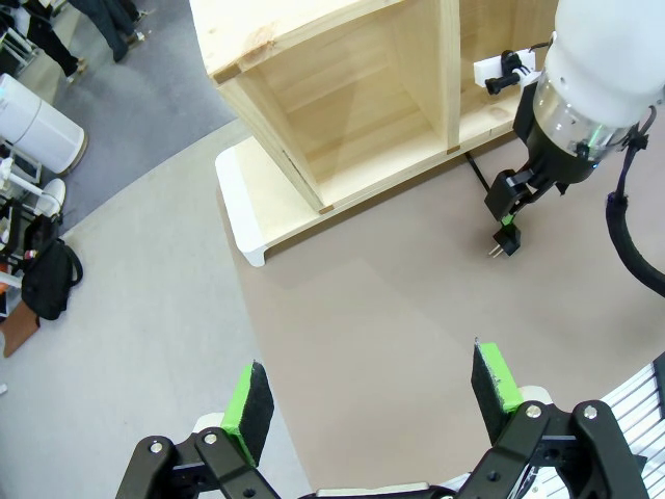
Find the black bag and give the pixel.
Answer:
(51, 282)
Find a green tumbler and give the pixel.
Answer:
can't see any green tumbler
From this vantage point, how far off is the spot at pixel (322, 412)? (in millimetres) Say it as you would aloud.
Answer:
four hundred eighty-nine millimetres
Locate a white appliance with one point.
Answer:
(36, 129)
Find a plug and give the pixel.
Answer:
(506, 242)
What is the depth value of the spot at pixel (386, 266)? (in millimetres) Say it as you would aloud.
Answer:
five hundred twenty-four millimetres
